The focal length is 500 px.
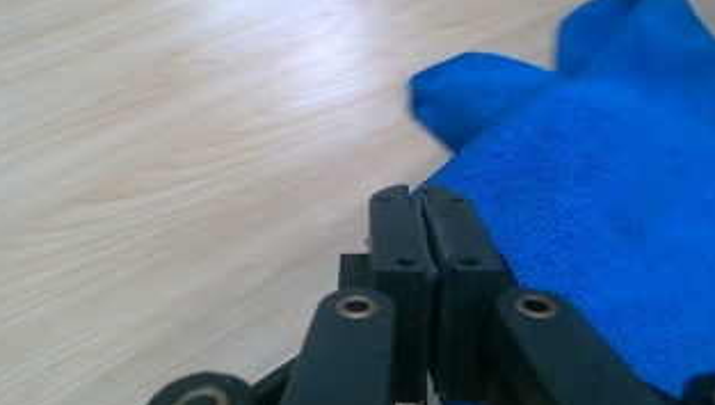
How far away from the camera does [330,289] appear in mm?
176

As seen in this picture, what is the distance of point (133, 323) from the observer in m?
0.168

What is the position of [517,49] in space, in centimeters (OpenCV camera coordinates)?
(8.6, -8.2, 26.3)

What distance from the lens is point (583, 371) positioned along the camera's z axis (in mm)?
58

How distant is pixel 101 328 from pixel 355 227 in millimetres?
95

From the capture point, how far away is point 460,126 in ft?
0.707

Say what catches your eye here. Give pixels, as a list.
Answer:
- cloth (679, 211)

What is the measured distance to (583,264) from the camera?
14.0 centimetres

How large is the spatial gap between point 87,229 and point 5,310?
0.038 meters

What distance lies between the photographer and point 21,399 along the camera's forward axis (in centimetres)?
15.3

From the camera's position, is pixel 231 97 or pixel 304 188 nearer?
pixel 304 188

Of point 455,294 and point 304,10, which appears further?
point 304,10

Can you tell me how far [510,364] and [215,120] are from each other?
0.194m

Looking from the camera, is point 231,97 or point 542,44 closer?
point 231,97

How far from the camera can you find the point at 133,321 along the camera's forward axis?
169 millimetres

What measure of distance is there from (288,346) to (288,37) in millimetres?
174

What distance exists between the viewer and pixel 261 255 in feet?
0.606

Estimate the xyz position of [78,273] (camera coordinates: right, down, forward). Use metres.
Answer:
(-0.101, 0.026, 0.180)
